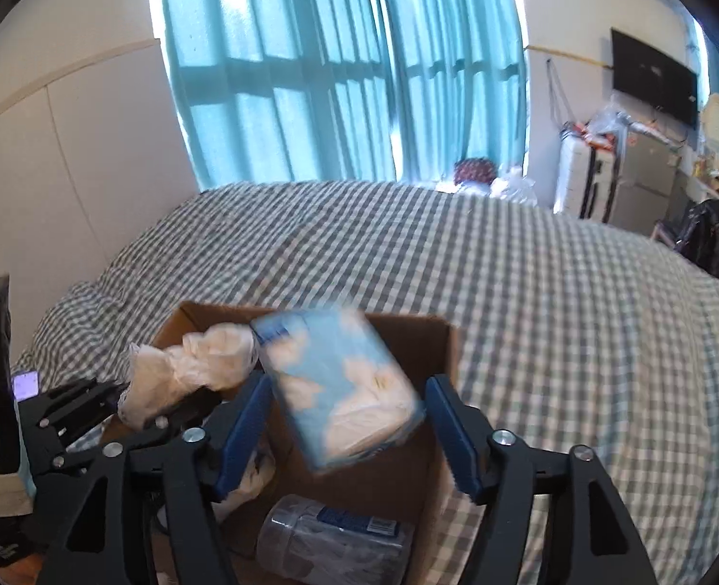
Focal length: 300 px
Question: I need to know if the point near column 196, row 361 is closer than 20 centimetres to the camera.
Answer: yes

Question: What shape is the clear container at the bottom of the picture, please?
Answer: The clear container is cylindrical.

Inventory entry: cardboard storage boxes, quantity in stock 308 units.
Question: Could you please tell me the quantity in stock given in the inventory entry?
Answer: The quantity in stock is 308 units.

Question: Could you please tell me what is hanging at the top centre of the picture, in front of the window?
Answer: Teal curtains

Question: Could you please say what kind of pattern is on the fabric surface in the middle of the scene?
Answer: A checked pattern

